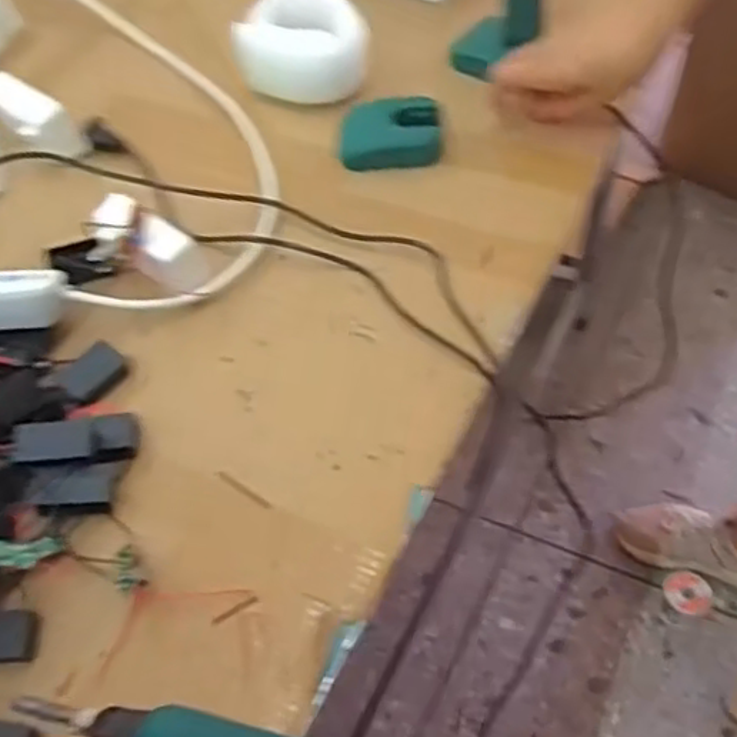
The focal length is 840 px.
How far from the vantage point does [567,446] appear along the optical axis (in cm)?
142.7

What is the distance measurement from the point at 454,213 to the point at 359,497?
27.0 cm

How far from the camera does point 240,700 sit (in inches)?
18.71

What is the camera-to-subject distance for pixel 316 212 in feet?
2.336

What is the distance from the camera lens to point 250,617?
50.3cm

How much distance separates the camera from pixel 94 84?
34.54 inches

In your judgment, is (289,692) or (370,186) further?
(370,186)

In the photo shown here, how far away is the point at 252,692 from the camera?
1.565 feet

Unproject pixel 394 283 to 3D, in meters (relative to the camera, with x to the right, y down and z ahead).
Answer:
(0.021, -0.062, 0.657)

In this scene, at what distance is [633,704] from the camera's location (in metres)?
1.172

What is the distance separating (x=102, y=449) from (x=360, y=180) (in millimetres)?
326

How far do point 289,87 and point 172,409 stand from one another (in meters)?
0.338

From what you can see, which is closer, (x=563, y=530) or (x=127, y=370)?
(x=127, y=370)

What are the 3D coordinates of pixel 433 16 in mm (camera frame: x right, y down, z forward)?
(65, -340, 869)

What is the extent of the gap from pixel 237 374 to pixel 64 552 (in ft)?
0.557

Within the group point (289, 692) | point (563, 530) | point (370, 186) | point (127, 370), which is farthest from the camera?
point (563, 530)

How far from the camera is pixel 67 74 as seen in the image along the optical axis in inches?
34.42

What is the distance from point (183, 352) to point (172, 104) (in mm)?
358

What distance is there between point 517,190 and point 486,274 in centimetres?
9.0

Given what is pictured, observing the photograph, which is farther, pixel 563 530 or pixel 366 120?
pixel 563 530

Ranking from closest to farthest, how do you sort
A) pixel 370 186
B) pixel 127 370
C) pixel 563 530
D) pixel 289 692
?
pixel 289 692 < pixel 127 370 < pixel 370 186 < pixel 563 530

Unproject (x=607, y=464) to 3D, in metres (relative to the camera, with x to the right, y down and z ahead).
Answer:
(0.426, 0.175, 1.467)

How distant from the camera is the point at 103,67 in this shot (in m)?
0.898
